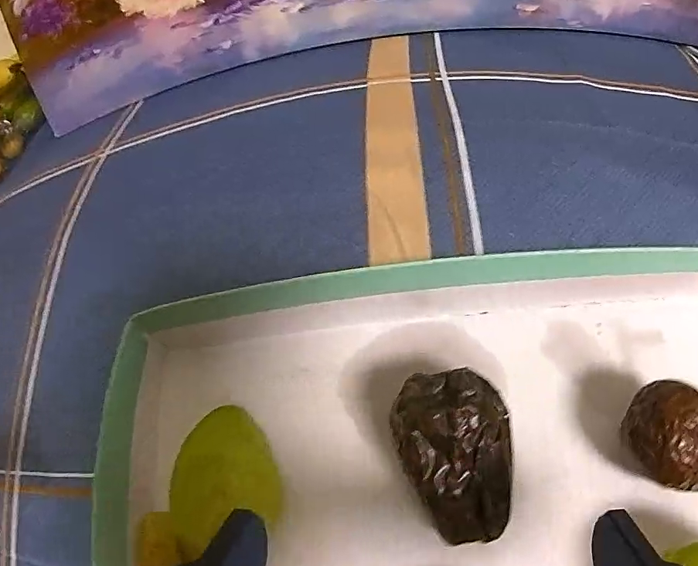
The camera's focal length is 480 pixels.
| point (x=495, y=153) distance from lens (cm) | 22.4 |
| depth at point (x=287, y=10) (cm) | 31.0 |
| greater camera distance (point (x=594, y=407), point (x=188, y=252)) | point (x=188, y=252) |
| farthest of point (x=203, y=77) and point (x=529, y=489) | point (x=203, y=77) |
